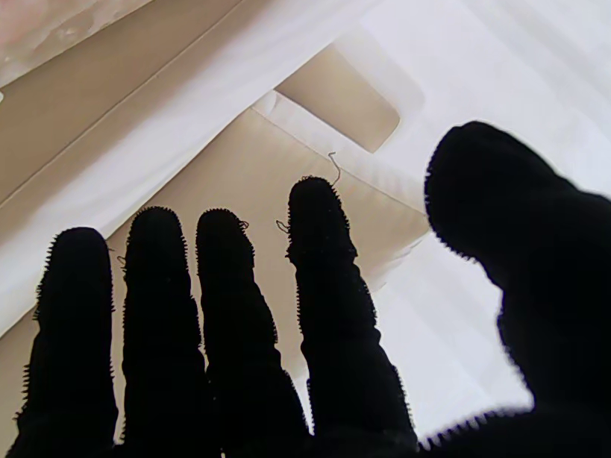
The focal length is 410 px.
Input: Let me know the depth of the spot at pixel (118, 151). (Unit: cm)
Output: Around 35 centimetres
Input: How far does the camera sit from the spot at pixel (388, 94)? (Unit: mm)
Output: Around 501 millimetres
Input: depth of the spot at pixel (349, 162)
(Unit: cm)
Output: Around 43 centimetres
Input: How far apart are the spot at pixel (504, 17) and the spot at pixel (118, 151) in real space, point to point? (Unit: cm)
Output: Around 57 centimetres
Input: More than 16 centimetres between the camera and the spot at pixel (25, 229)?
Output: Yes
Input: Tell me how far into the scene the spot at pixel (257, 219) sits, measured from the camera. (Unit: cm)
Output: Around 39 centimetres
